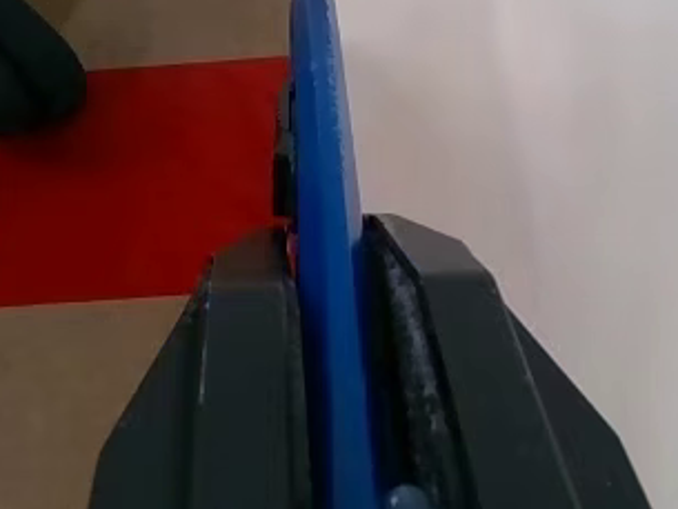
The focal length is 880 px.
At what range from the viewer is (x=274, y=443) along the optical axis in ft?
0.204

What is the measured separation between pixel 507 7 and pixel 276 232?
172mm

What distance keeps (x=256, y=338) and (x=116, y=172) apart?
8.7cm

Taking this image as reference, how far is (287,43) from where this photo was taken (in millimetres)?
161

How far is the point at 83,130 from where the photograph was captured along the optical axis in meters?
0.150

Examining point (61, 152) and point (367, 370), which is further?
point (61, 152)

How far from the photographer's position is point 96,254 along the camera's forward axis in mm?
141

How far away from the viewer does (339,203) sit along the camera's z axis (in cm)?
8.4

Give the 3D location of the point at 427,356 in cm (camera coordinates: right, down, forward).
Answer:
(0.7, 0.8, 7.0)

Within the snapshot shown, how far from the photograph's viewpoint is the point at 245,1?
0.164m

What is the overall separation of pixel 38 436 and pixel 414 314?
0.258 ft

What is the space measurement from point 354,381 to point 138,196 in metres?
0.085

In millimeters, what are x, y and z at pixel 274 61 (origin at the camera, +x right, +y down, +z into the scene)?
(-12, -36, 158)

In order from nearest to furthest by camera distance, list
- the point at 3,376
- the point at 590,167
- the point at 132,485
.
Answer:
the point at 132,485 → the point at 3,376 → the point at 590,167

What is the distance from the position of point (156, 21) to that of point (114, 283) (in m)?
0.053

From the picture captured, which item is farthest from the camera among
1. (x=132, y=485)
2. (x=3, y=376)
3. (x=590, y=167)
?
(x=590, y=167)

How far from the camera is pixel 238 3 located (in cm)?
16.4

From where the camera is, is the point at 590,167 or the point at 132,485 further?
the point at 590,167

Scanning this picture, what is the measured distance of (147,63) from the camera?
15.7cm

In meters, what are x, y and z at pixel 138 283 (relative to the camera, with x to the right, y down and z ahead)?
(-0.032, 0.005, 0.139)

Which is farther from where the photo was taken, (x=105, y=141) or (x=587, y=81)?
(x=587, y=81)

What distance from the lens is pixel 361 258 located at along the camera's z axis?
0.274 feet
